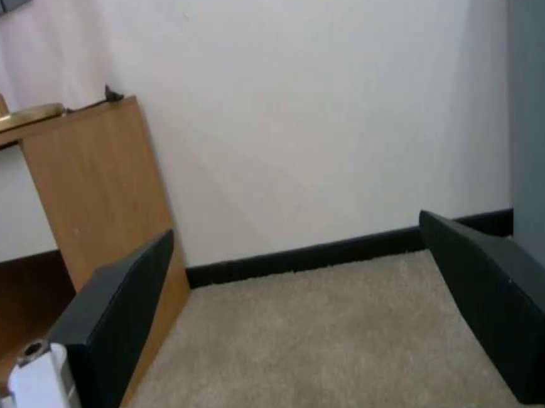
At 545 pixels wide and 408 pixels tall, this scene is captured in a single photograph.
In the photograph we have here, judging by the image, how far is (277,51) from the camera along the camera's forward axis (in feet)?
2.236

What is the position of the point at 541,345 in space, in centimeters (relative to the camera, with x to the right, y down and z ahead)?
(6.5, 2.6, 7.5)

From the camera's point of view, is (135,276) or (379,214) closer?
(135,276)

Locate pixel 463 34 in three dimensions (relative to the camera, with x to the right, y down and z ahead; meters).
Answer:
(0.378, -0.253, 0.602)

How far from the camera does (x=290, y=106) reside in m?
0.713

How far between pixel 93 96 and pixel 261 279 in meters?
0.573

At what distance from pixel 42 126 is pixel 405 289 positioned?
725 millimetres

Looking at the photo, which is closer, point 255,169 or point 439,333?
point 439,333

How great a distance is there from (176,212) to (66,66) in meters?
0.399

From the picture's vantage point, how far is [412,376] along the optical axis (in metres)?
0.499

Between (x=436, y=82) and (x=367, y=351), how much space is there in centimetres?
43.3

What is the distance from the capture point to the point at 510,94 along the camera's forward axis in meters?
0.604

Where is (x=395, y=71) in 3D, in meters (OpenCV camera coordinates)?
(0.261, -0.211, 0.647)

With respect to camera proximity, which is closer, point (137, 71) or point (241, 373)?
point (241, 373)

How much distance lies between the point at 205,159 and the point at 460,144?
0.593m

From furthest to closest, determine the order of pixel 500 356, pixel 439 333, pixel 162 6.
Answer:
pixel 162 6, pixel 439 333, pixel 500 356

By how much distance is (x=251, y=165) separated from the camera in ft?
2.539

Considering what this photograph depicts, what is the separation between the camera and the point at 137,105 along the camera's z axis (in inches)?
30.17

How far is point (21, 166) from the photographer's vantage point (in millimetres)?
494

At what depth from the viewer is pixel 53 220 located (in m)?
0.526

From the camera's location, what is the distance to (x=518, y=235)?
2.148ft

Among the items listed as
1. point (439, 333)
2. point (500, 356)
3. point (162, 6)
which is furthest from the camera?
point (162, 6)

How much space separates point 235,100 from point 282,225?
266mm
